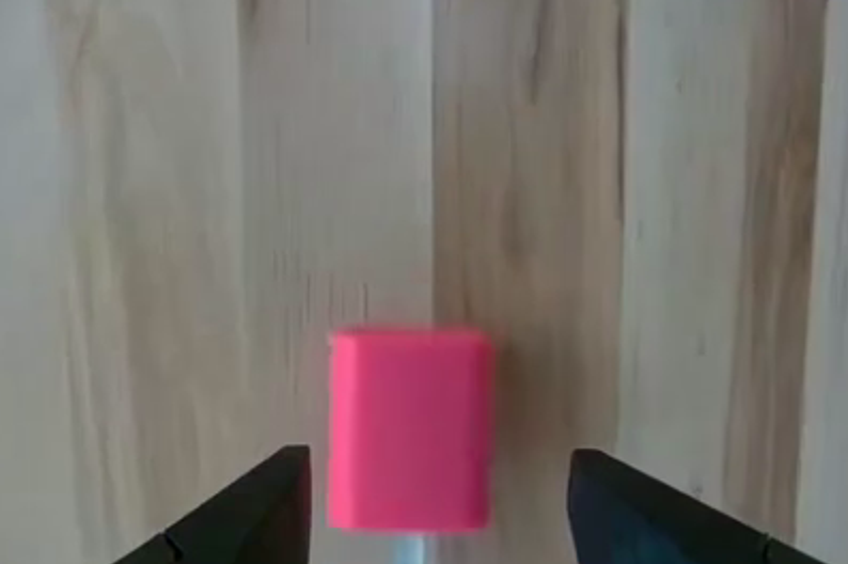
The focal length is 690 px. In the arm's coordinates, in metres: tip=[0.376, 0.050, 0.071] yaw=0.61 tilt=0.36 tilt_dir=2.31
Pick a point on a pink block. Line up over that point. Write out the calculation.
Pink block: pixel (411, 428)
Where the gripper would land: (435, 471)
Gap right in the image ≈ -0.005 m
Gap up in the image ≈ 0.008 m
Image right, in the arm's axes = (cos(yaw), sin(yaw)) = (cos(0.61), sin(0.61)) = (0.820, 0.573)
Image up, in the arm's axes = (-sin(yaw), cos(yaw)) = (-0.573, 0.820)
Move = gap right · image right + gap up · image up = -0.005 · (0.820, 0.573) + 0.008 · (-0.573, 0.820) = (-0.009, 0.004) m
Goal = tip + move = (0.376, 0.050) + (-0.009, 0.004) = (0.367, 0.054) m
Distance to move = √((-0.009)² + 0.004²) = 0.010 m
Already lined up (within 0.02 m)? 0.010 < 0.02, so yes
